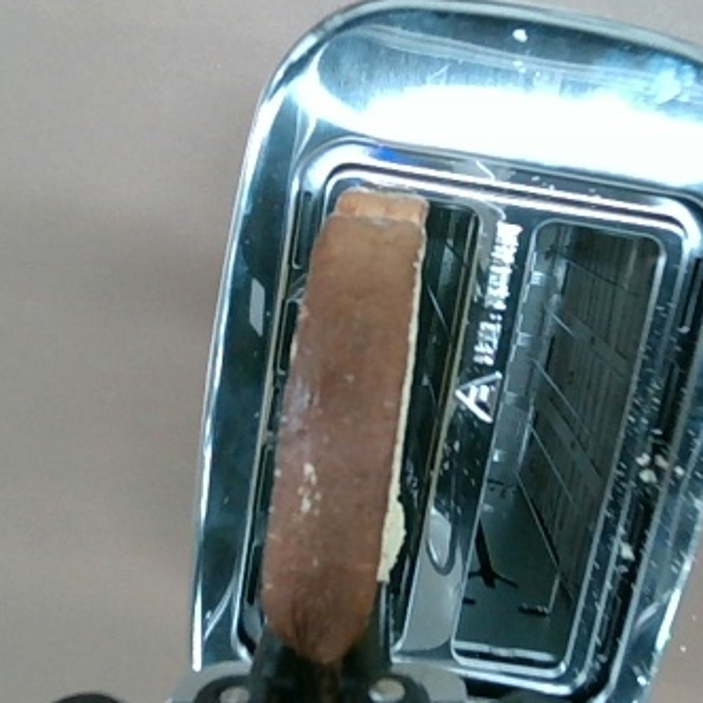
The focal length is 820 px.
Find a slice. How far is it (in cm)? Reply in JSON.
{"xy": [335, 526], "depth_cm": 12.3}
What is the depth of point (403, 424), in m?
0.134
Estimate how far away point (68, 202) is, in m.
0.405
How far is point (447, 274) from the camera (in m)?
0.238
